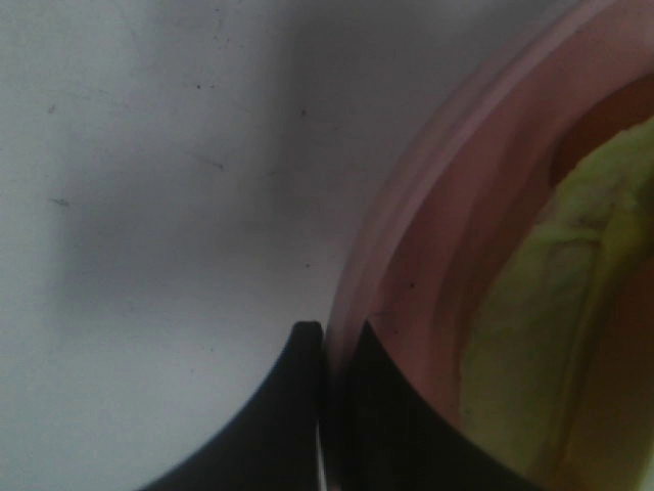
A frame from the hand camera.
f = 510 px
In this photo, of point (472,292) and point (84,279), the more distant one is point (84,279).
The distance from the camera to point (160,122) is 14.6 centimetres.
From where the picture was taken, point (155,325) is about 16.5 centimetres away.
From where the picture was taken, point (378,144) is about 16.9 centimetres away.
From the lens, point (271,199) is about 16.4 centimetres away.
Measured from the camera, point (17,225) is 14.3 centimetres away.
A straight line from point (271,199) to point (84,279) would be 6.1 centimetres long.
